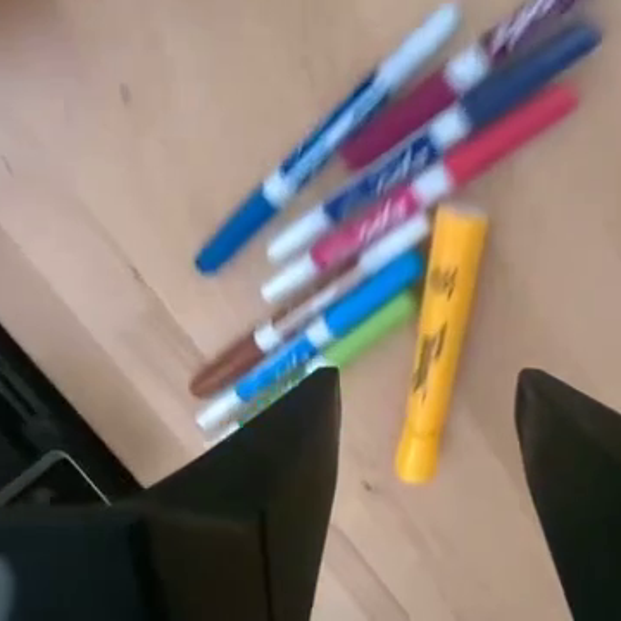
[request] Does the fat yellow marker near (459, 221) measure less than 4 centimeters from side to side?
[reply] yes
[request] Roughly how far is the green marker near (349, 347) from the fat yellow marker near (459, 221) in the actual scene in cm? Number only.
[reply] 7.4
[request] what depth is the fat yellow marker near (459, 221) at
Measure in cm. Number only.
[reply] 20.6
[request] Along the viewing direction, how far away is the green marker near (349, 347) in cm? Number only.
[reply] 24.2
